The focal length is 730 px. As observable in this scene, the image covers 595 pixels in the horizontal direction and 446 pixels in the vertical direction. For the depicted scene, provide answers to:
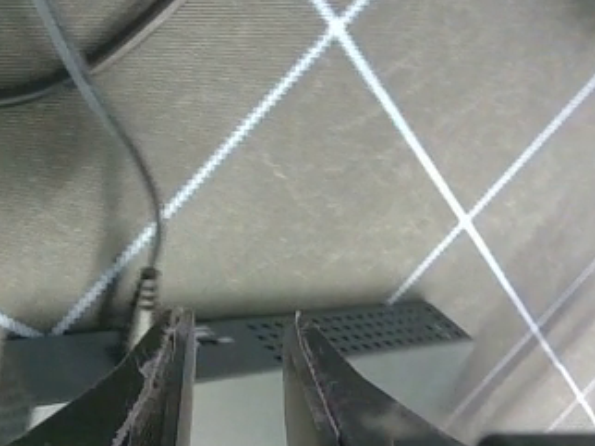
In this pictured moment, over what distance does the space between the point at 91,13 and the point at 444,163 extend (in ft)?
0.426

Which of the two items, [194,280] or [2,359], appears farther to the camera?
[194,280]

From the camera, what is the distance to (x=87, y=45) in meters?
0.149

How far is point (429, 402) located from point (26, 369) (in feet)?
0.477

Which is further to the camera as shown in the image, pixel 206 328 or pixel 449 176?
pixel 449 176

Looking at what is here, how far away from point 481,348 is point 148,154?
200 millimetres

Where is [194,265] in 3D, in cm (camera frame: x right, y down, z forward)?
(-2.8, 1.2, 19.7)

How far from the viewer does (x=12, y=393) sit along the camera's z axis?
171 mm

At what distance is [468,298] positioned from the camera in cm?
28.9

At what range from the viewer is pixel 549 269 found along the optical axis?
317 mm

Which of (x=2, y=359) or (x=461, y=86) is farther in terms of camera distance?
(x=461, y=86)

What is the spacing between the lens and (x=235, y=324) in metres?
0.214

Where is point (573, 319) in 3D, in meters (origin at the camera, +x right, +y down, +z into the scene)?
(0.133, 0.047, 0.357)

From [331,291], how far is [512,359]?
0.469 feet

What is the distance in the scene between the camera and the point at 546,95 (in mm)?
251

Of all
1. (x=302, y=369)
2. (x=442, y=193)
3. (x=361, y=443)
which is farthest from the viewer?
(x=442, y=193)

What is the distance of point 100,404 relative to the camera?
0.092 metres

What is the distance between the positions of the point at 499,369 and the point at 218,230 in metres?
0.194

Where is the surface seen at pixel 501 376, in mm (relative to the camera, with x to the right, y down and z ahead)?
(95, 72, 344)

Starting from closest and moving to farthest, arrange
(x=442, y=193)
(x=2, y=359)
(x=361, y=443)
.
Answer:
(x=361, y=443)
(x=2, y=359)
(x=442, y=193)

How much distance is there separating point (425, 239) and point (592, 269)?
0.421ft

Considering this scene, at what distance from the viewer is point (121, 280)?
185mm

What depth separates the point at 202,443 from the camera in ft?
0.652
